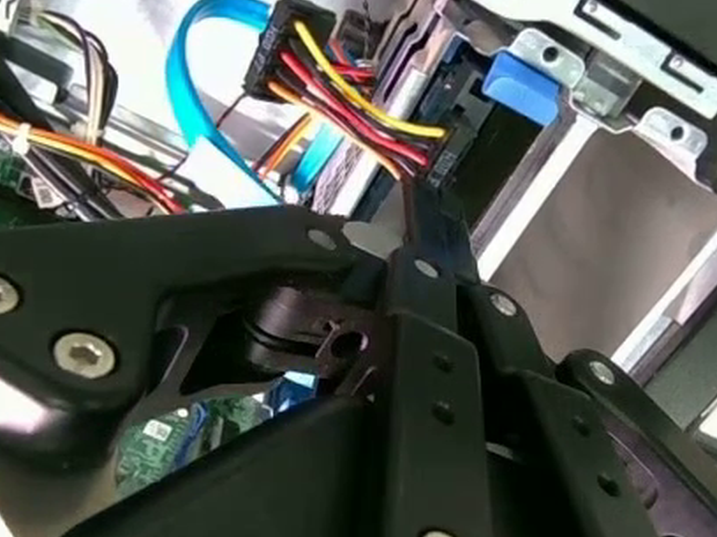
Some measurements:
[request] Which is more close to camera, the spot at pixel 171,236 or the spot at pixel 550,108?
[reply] The spot at pixel 171,236.
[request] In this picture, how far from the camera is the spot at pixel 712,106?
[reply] Around 144 mm.
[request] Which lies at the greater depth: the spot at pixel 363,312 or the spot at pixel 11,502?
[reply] The spot at pixel 363,312 is the more distant one.
